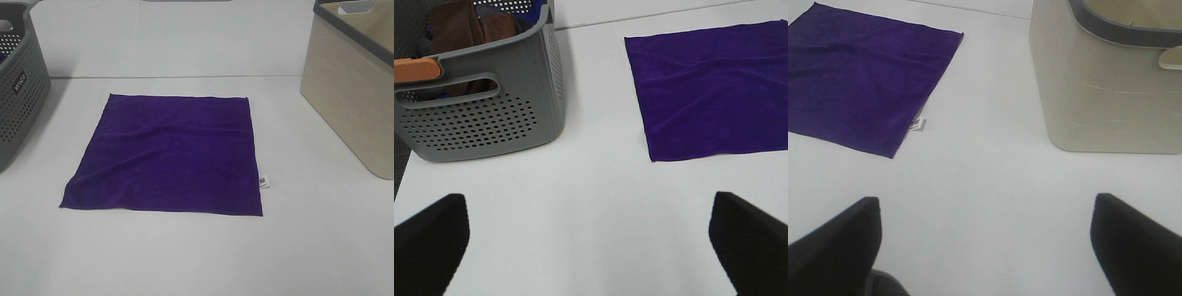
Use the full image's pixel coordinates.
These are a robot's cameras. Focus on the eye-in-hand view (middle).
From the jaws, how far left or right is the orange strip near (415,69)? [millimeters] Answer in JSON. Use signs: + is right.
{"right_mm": -181}
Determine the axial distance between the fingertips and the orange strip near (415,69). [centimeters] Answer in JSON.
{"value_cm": 22.9}
